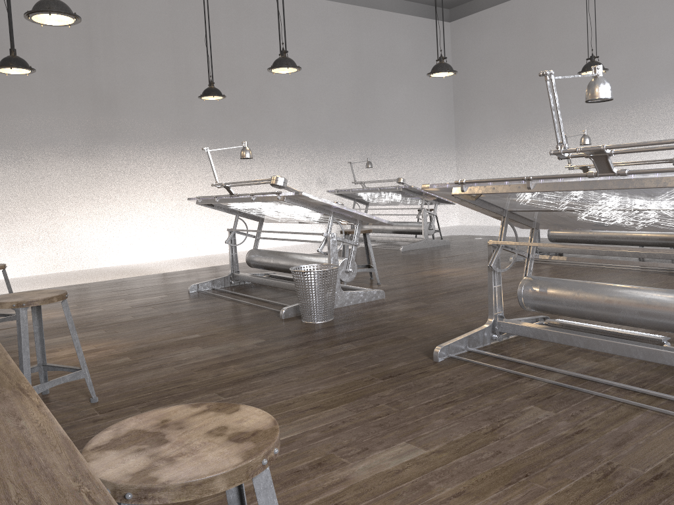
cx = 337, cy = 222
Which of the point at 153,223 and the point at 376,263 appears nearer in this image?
the point at 376,263

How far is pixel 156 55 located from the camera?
8.73 m

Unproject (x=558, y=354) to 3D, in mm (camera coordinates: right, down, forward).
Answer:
(1140, 680, 3000)

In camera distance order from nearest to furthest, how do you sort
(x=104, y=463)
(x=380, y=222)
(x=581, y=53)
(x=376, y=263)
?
1. (x=104, y=463)
2. (x=380, y=222)
3. (x=376, y=263)
4. (x=581, y=53)

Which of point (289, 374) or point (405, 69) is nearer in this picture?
point (289, 374)

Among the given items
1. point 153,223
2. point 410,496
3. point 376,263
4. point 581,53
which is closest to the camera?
point 410,496

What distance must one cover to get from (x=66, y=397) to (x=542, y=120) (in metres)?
9.97

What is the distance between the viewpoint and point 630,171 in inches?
86.9

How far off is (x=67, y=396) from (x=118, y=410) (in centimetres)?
40

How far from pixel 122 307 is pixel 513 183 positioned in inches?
145

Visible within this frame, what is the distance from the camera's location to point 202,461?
2.82ft

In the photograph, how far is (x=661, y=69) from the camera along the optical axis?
9.12 metres

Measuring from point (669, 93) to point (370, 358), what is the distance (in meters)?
8.22

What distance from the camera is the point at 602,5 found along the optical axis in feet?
32.1

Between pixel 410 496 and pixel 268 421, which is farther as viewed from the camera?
pixel 410 496

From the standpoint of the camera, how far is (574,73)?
1029 cm

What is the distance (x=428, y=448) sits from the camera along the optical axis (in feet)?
6.58

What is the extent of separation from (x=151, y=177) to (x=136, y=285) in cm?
279

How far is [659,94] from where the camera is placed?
918cm

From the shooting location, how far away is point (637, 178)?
7.24 ft

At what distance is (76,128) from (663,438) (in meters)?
7.97

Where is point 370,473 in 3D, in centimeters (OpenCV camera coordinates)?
(11, 80, 185)

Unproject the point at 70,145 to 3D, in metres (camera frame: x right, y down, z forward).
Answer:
(-3.67, -1.05, 8.03)
